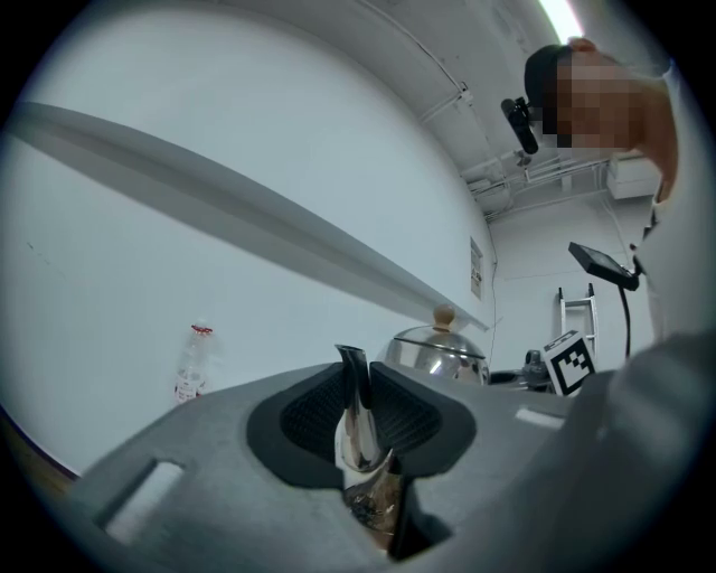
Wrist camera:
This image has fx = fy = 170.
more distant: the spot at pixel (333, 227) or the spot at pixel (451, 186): the spot at pixel (451, 186)
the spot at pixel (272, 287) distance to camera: 51.7 centimetres
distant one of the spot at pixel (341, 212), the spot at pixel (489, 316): the spot at pixel (489, 316)
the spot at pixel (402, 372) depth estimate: 9.5 centimetres
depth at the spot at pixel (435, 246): 85.6 centimetres
